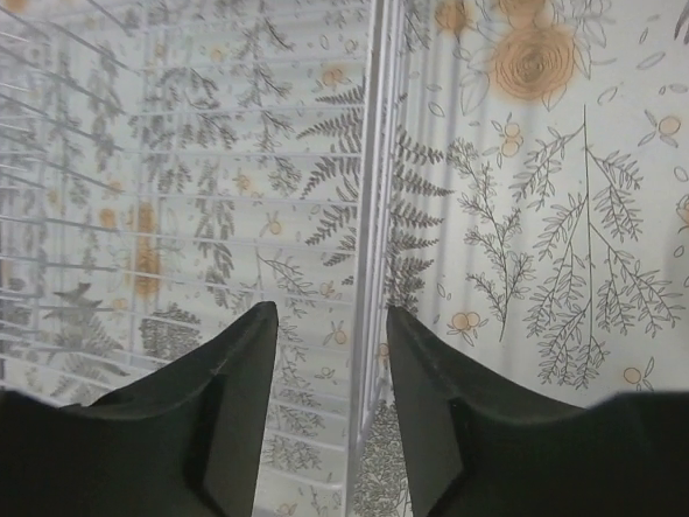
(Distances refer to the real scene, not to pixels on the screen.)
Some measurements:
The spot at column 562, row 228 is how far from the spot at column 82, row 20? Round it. Looks like 16 inches.
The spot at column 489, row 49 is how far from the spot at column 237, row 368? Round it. Looks like 10 inches.
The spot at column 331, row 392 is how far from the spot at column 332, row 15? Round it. Looks like 10 inches.
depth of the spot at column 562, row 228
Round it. It's 10 inches away.
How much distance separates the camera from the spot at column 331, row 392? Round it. It's roughly 12 inches from the lens.
